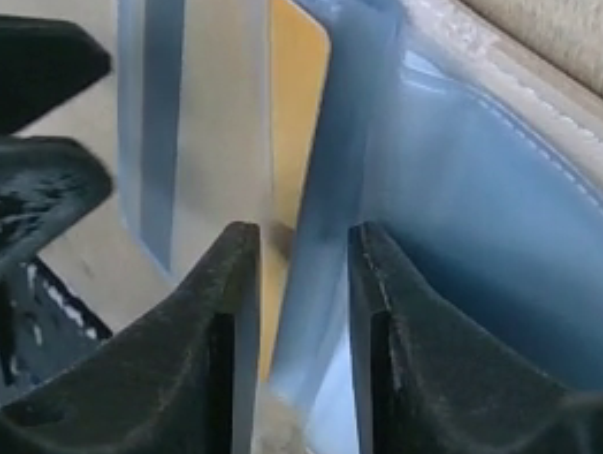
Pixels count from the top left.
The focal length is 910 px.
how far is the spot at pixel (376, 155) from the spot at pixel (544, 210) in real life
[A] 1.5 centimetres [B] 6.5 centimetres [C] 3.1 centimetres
[C] 3.1 centimetres
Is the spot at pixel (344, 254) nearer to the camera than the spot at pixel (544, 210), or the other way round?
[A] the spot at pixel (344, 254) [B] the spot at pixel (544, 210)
[B] the spot at pixel (544, 210)
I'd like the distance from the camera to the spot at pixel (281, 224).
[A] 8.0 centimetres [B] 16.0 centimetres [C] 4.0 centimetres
[B] 16.0 centimetres
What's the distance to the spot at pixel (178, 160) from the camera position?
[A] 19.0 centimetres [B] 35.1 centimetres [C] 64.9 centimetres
[A] 19.0 centimetres
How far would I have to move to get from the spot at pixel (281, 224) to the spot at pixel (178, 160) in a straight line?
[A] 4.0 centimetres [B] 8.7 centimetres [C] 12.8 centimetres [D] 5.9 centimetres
[A] 4.0 centimetres
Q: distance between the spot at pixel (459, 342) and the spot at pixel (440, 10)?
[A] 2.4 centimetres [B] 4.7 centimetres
[B] 4.7 centimetres
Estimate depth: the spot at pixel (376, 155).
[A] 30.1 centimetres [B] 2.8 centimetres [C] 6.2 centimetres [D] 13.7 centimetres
[D] 13.7 centimetres
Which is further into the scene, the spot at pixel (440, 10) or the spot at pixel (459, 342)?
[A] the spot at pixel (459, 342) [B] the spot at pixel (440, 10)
[B] the spot at pixel (440, 10)
